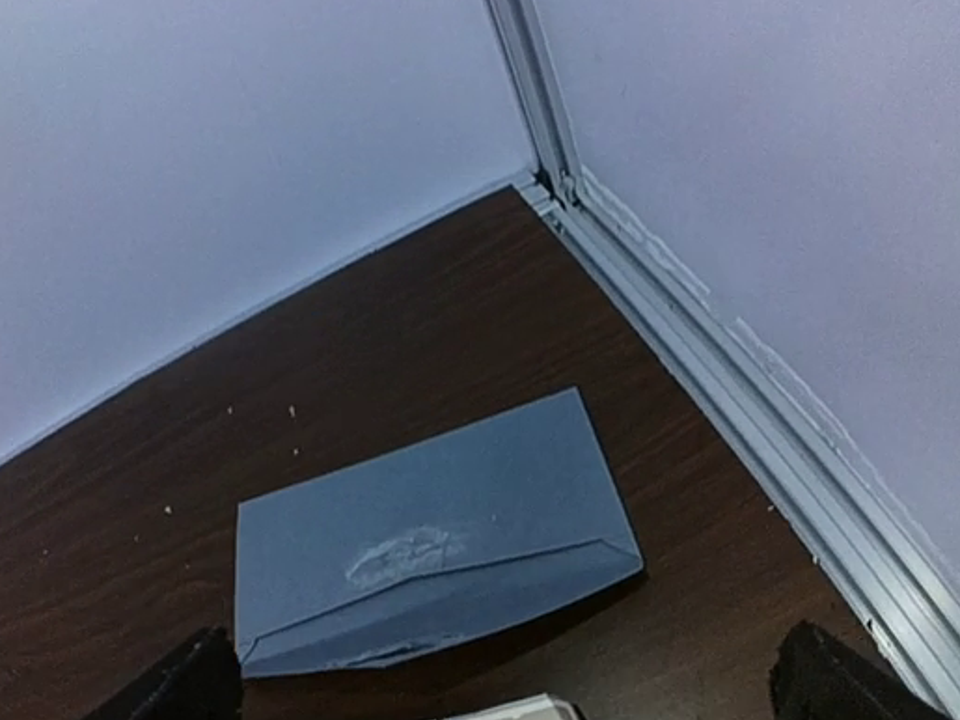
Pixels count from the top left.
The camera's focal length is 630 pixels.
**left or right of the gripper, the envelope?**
Left.

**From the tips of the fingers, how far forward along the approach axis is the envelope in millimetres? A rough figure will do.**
177 millimeters.

